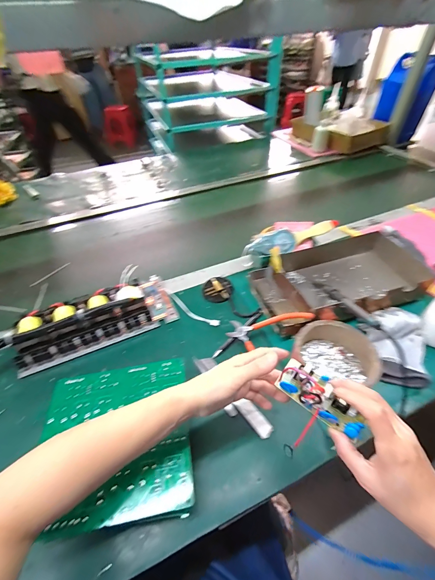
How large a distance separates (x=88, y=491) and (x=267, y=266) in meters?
0.463

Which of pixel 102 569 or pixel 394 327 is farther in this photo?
pixel 394 327

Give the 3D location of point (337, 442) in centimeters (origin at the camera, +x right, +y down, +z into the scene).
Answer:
(11.8, 14.9, 25.4)

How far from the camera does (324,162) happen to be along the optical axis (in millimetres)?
1135

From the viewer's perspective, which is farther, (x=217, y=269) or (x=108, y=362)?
(x=217, y=269)

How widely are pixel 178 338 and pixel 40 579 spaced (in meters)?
0.330

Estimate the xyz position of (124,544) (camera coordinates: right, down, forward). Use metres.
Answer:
(-0.107, 0.293, 0.299)

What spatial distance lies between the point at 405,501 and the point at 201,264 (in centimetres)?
58.4

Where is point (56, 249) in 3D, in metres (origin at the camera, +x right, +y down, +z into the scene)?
(-0.432, -0.108, 0.695)

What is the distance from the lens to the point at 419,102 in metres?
1.077

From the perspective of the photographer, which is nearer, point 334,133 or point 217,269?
point 217,269

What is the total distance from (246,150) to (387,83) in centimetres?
63.8

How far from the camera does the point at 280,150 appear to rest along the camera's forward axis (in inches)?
52.14

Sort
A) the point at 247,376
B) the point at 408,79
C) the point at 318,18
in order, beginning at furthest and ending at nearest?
the point at 408,79
the point at 318,18
the point at 247,376

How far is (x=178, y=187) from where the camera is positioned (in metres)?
0.986

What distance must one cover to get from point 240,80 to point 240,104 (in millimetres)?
174

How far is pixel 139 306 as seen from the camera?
1.692 feet

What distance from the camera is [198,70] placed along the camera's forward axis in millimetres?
1787

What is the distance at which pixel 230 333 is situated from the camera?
482mm

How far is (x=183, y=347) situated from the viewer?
48.3 cm

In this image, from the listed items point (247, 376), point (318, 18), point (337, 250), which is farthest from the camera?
point (337, 250)

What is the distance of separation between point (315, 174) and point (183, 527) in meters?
1.284

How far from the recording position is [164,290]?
57.1cm
